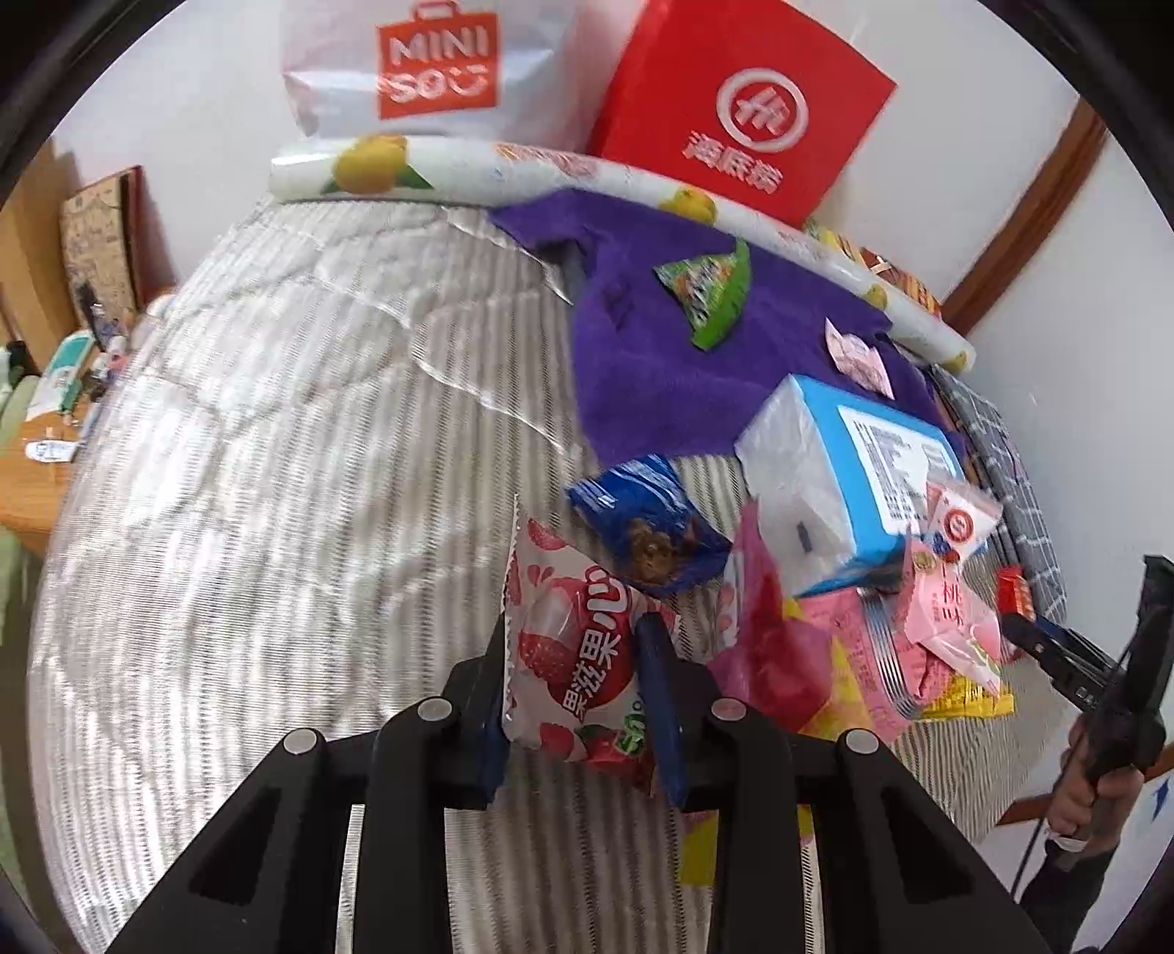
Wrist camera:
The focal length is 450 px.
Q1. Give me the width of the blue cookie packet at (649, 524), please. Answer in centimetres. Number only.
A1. 4.1

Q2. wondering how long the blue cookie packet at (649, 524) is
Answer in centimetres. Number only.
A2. 5.8

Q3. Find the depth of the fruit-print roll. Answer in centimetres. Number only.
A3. 24.0

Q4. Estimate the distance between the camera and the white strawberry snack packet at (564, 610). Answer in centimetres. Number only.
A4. 10.5

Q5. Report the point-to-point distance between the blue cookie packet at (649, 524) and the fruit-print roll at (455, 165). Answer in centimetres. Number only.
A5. 28.1

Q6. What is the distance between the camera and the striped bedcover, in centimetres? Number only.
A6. 15.0

